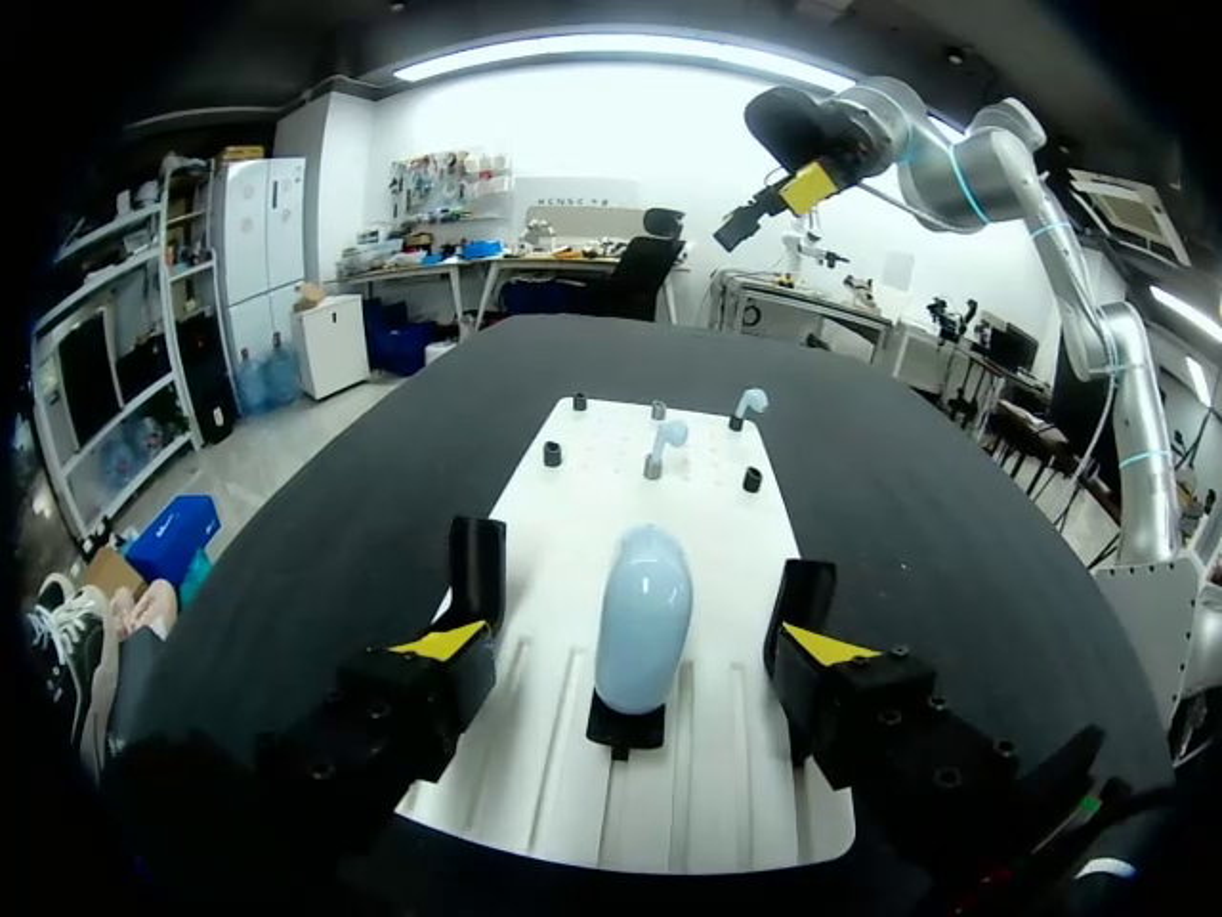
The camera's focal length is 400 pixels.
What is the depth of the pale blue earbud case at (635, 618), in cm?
9.5
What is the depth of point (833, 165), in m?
0.185
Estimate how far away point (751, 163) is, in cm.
217.5
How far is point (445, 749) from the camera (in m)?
0.065
